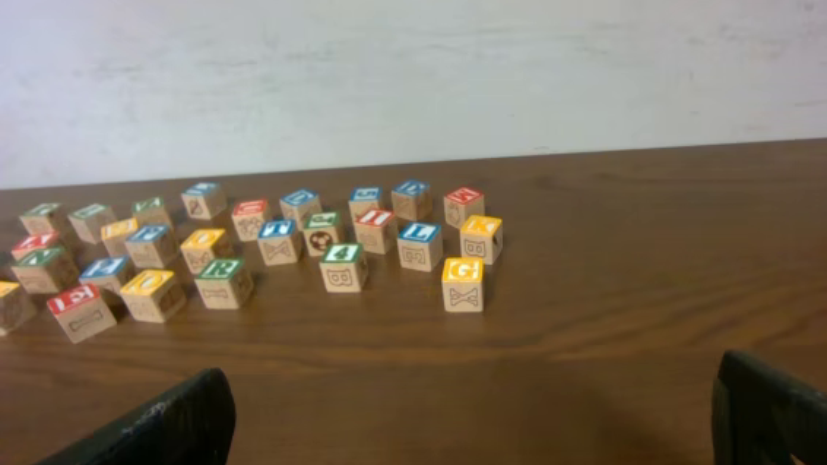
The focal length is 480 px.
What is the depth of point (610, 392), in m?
0.291
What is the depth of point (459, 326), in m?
0.351
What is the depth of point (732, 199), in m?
0.484
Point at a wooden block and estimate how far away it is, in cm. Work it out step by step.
Pixel: (79, 307)
Edge pixels: (70, 290), (93, 336)
Span in pixels = √((93 - 70)² + (336 - 290)²) = 51 px
Actual span ≈ 3.9 cm
Distance from the camera = focal length × actual span / span in pixels = 480 × 3.9 / 51 = 36.7 cm
